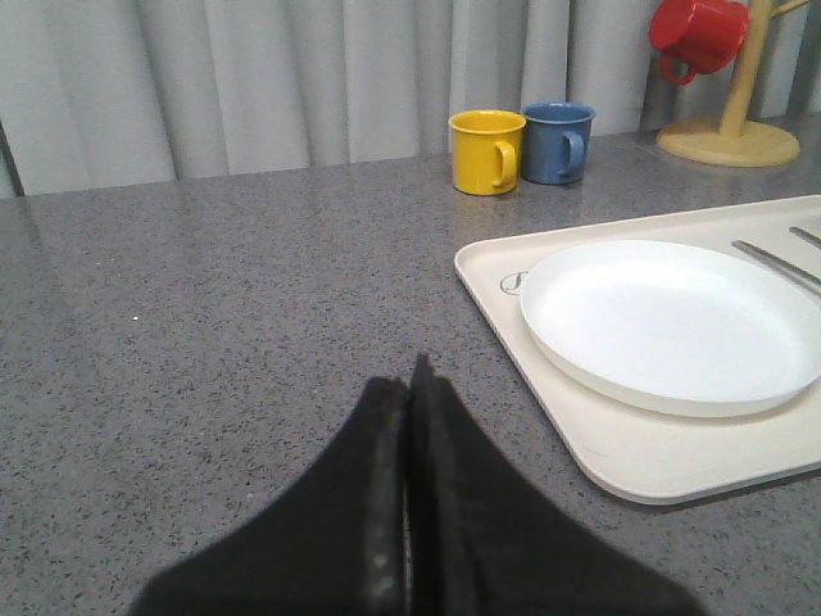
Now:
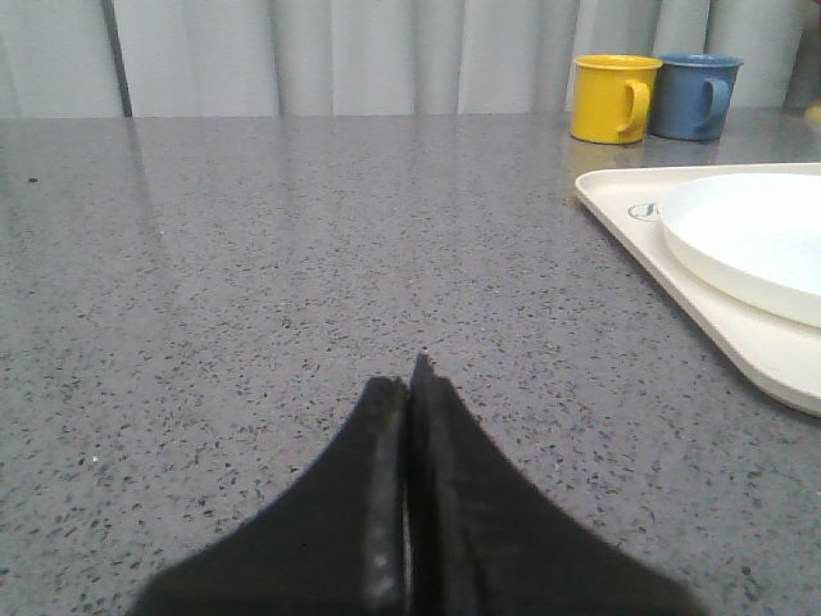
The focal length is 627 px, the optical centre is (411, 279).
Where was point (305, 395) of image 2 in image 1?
hidden
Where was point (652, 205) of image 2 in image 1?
[520, 275]
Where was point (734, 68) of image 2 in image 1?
[587, 122]
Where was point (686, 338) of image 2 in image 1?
[541, 428]
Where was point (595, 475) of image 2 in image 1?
hidden
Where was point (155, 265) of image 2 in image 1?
[77, 399]
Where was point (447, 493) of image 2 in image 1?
on the gripper
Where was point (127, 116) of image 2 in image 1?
[19, 195]
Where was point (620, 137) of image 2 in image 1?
[495, 190]
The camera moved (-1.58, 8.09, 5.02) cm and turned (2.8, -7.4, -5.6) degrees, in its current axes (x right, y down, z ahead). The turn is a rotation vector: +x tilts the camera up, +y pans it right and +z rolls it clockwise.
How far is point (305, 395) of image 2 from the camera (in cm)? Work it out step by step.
Same point in image 1: hidden, so can't triangulate
Estimated depth ~ 24.2 cm
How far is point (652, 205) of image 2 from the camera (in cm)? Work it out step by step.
Same point in image 1: (520, 275)
Lens distortion: small
With the camera's turn undone = (520, 275) rotated by (-2.8, 7.4, 5.6) degrees = (604, 321)
Shift in y = 321 - 205 = 116 px
Pixels from centre = 321 - 279 = 42 px
Depth = (focal length * move down - pixels from centre * move ahead) / shift = (627 * 8.09 - 42 * 5.02) / 116 = (5072.43 - 210.84) / 116 = 4861.59 / 116 = 41.9 cm
